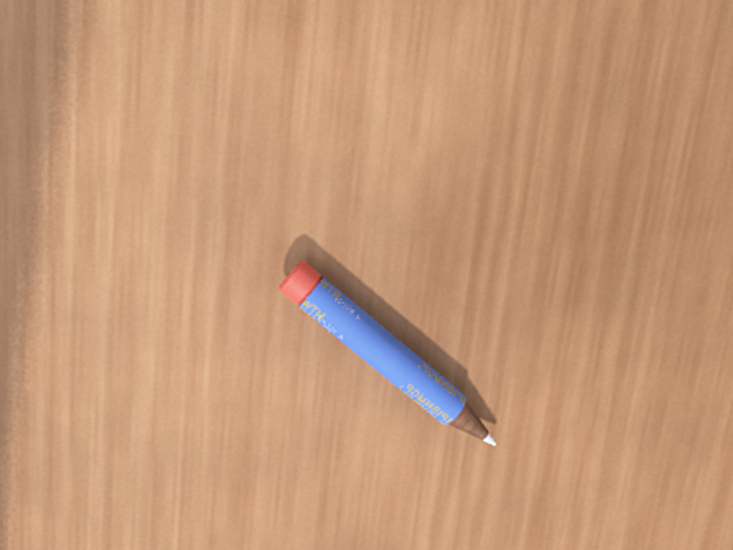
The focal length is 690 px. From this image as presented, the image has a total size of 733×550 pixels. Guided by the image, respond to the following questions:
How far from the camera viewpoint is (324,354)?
225 millimetres

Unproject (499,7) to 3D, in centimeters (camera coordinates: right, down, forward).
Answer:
(4.0, -7.9, 20.3)

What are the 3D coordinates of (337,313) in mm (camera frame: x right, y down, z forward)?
(-9, 12, 210)

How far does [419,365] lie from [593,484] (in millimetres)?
77

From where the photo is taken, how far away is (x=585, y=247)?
21.6 cm

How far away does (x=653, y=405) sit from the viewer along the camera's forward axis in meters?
0.225

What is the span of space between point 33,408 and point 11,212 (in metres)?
0.065

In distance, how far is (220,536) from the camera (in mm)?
239

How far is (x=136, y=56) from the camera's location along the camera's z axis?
0.209 m

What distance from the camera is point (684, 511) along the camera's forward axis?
23.2 centimetres

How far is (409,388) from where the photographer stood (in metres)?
0.214

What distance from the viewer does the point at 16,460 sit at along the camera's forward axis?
0.236 m
